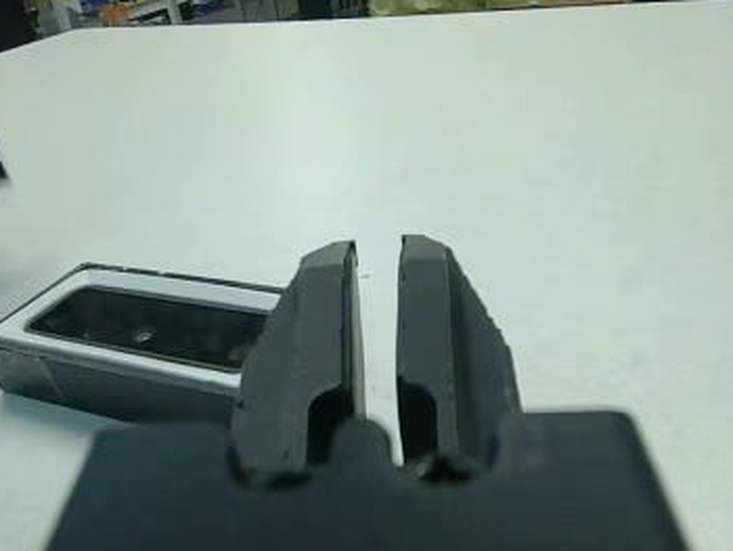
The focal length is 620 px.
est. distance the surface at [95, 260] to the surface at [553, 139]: 235mm
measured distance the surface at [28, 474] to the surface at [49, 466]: 5mm
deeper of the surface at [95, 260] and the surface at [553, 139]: the surface at [553, 139]
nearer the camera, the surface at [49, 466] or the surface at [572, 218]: the surface at [49, 466]
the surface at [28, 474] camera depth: 172mm
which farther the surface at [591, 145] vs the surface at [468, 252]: the surface at [591, 145]
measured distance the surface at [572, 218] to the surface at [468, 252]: 49mm
